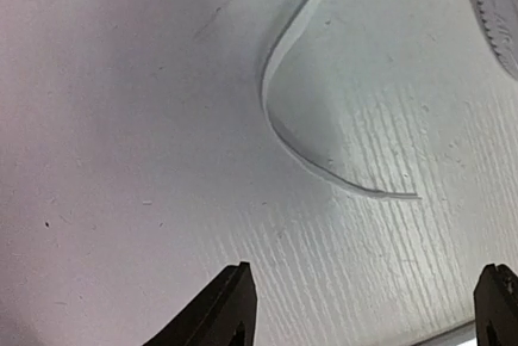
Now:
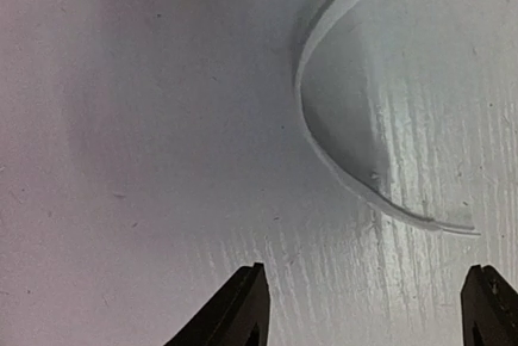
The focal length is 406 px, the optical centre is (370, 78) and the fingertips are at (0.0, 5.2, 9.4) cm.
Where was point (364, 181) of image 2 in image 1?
[323, 167]
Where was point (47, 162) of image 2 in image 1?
[86, 185]
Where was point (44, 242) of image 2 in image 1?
[91, 250]
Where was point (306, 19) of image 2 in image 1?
[264, 56]
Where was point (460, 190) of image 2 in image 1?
[399, 165]
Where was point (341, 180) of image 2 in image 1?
[306, 168]
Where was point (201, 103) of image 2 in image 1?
[197, 125]
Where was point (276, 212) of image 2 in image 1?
[263, 199]
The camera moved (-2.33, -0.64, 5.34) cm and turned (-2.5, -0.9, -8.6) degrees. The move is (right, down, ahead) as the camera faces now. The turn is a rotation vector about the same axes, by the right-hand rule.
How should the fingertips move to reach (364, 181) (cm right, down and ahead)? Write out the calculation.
In image 1: (323, 167)
Lens distortion: small
Without the rotation = (323, 167) rotated by (2.5, 0.9, 8.6) degrees = (318, 141)
Parallax in x = 318 - 364 = -46 px
Pixels from centre = 318 - 370 = -52 px
Depth = (focal length * move right - pixels from centre * move ahead) / parallax = (406 * (-2.33) - (-52) * 5.34) / (-46) = (-945.98 - (-277.68)) / (-46) = -668.3 / (-46) = 14.5 cm
Right of the camera = (x - centre x) * depth / focal length = (364 - 370) * 14.5 / 406 = -0.2 cm
Down from the camera = (y - centre y) * depth / focal length = (181 - 78) * 14.5 / 406 = 3.7 cm
From the fingertips = (right, down, depth) - fingertips = (-0.2, 3.7, 14.5) - (0.0, 5.2, 9.4) = (-0.2, -1.5, 5.1) cm
If I closed now, would that point be between the fingertips? no
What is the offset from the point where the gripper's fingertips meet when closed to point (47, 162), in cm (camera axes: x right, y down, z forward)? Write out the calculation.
In image 1: (86, 185)
Lens distortion: too large to triangulate
Depth by eye: about 12.3 cm
Right of the camera: about -12.8 cm
Down from the camera: about 3.3 cm
From the fingertips = (right, down, depth) - fingertips = (-12.8, 3.3, 12.3) - (0.0, 5.2, 9.4) = (-12.8, -1.9, 2.9) cm
If I closed now, would that point be between the fingertips? no
